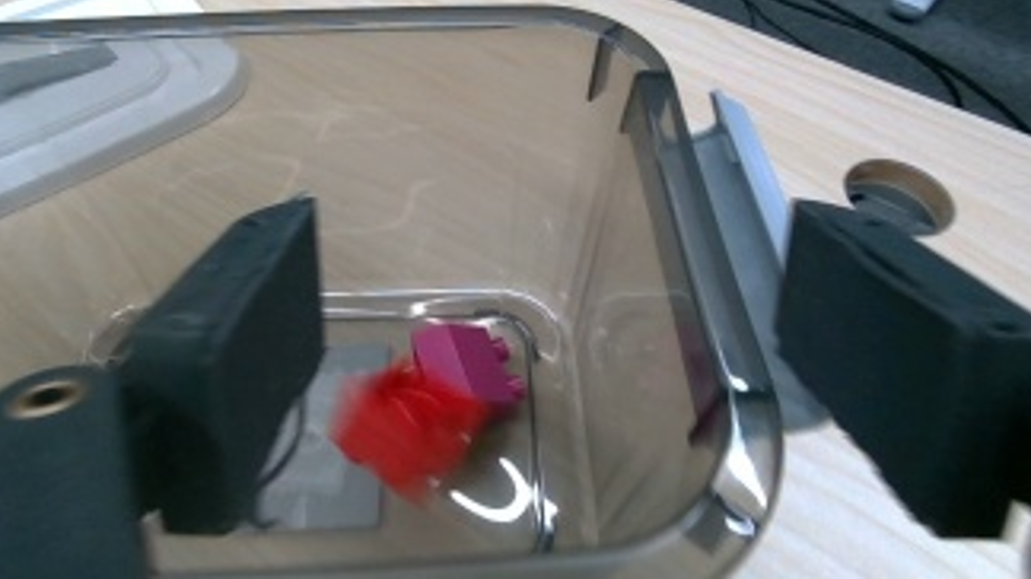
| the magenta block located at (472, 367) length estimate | 1.7 inches |
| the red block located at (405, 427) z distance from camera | 8.8 inches |
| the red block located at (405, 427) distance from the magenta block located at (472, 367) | 1.2 inches |
